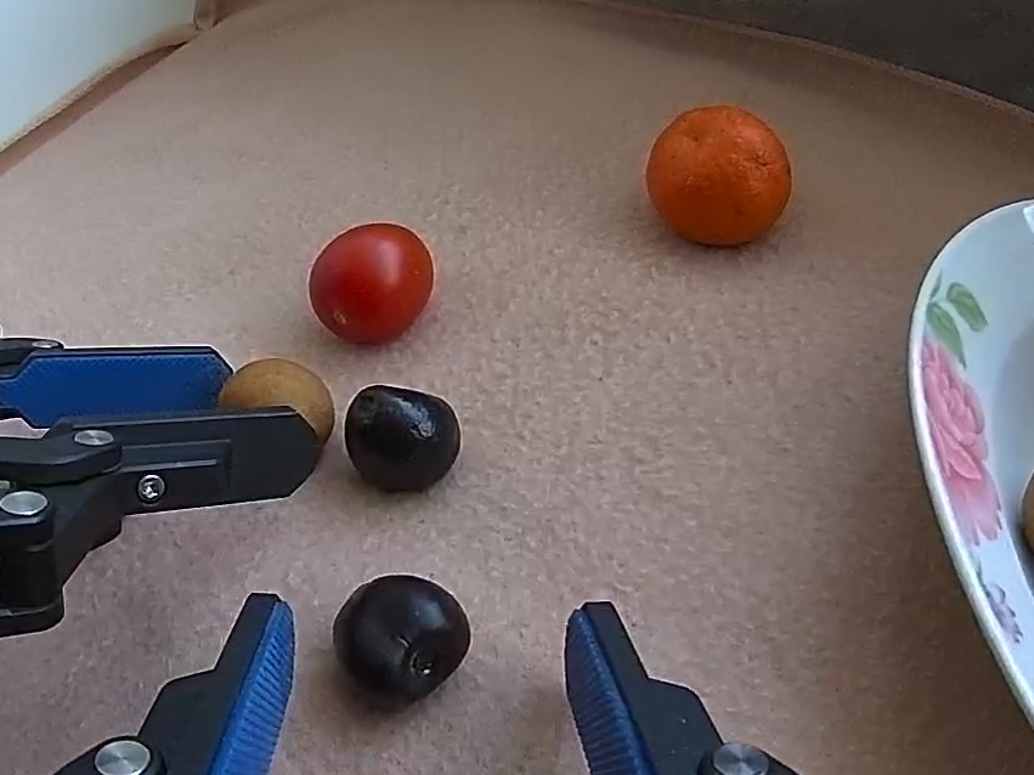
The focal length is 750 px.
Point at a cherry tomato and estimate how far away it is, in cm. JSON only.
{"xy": [372, 277], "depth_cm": 18.2}
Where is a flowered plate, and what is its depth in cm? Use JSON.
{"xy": [1027, 310], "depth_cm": 13.6}
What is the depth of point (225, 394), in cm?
16.7
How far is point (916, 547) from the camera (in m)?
0.128
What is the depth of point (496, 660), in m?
0.134
